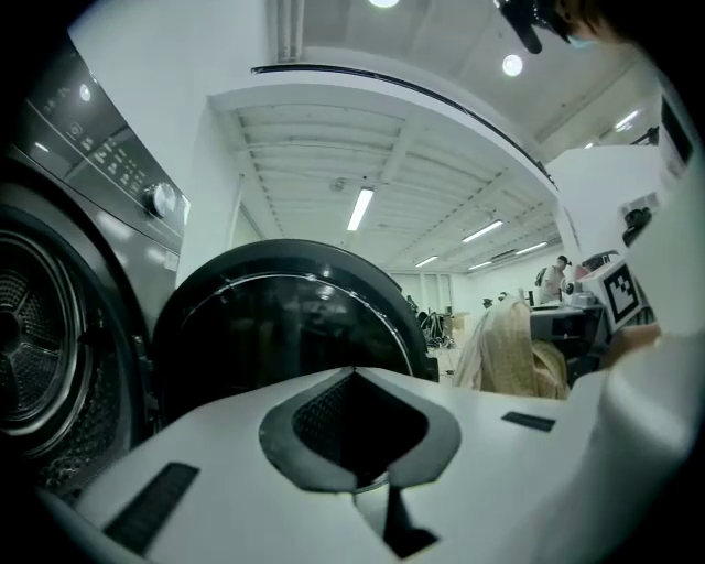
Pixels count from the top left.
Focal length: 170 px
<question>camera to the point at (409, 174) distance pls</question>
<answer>226 cm</answer>
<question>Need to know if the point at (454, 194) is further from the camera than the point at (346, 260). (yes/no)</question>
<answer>yes</answer>
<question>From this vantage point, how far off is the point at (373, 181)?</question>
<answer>243 cm</answer>
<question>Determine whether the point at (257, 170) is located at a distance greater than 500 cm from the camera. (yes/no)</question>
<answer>no</answer>
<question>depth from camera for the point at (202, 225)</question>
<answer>118 cm</answer>
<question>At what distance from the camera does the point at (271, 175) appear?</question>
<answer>215 cm</answer>
